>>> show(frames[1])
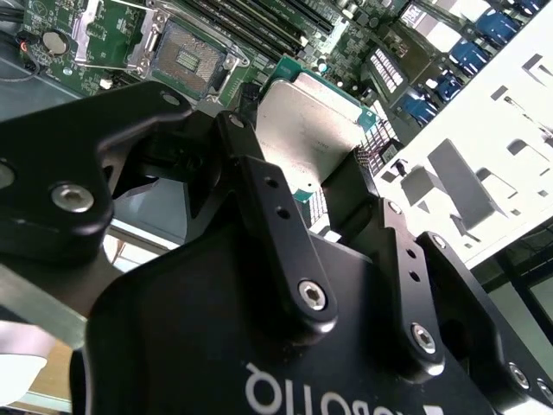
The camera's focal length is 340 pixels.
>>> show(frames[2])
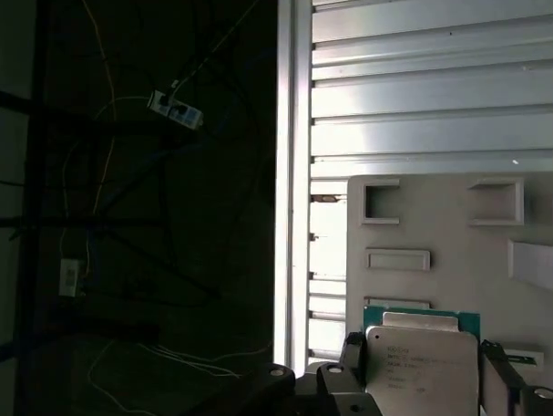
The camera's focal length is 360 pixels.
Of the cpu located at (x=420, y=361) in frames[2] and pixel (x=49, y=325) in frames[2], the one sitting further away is pixel (x=49, y=325) in frames[2].
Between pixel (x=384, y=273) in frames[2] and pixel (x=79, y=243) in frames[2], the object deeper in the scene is pixel (x=79, y=243) in frames[2].
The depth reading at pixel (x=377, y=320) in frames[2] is 163 millimetres.
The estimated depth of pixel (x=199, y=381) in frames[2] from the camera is 1183 millimetres.
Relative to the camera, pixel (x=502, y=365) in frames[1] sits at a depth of 89 millimetres.
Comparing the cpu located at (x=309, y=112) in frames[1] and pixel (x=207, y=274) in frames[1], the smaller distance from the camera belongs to pixel (x=207, y=274) in frames[1].
